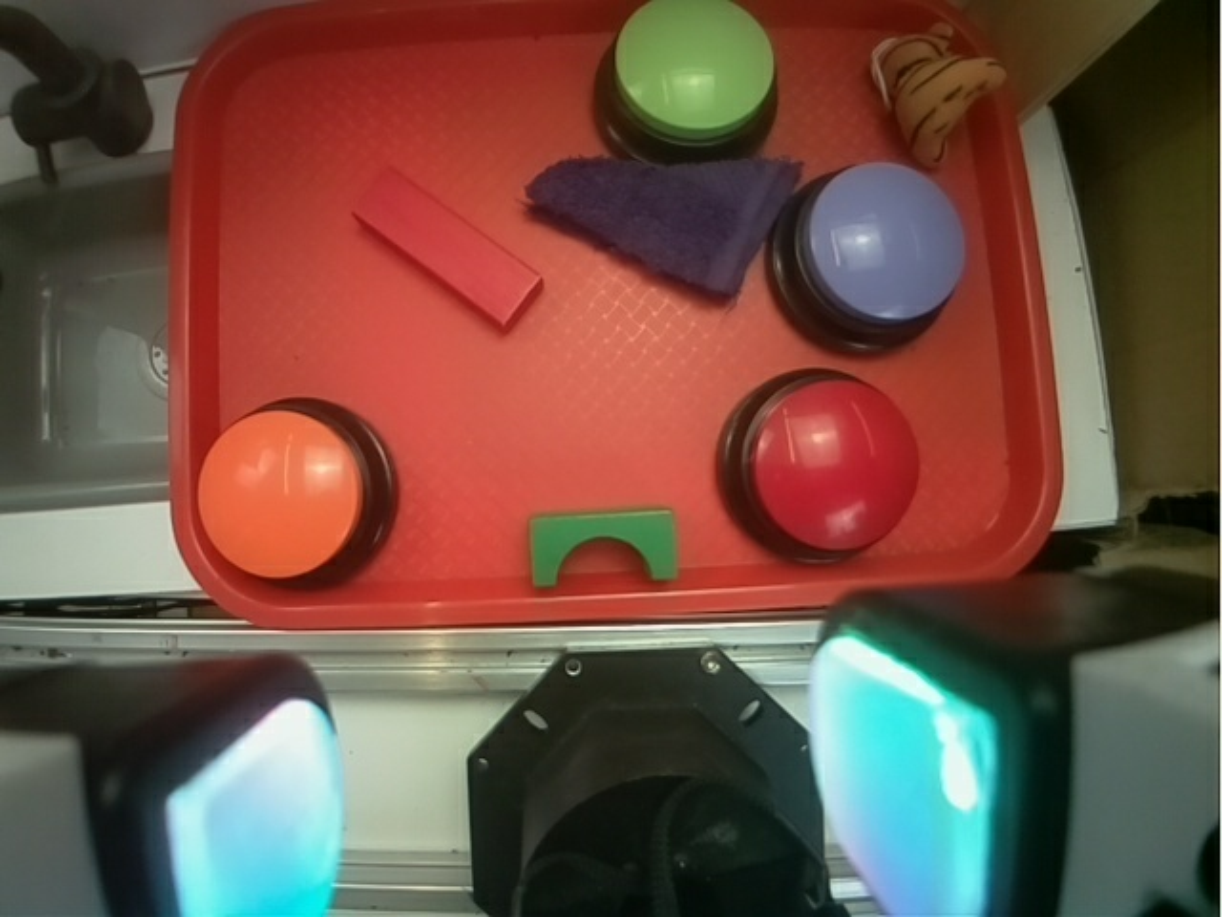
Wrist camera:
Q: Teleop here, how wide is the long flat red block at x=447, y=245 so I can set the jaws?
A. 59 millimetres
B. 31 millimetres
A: B
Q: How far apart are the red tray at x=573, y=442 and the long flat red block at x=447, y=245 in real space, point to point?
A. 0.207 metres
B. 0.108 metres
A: B
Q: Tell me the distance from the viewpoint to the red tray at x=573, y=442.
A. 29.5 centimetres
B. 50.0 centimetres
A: A
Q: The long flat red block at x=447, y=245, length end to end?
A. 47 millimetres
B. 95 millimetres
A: B
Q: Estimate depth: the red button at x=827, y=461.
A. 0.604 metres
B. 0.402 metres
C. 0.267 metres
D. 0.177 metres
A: C
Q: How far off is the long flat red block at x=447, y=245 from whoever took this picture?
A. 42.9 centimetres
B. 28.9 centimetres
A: B
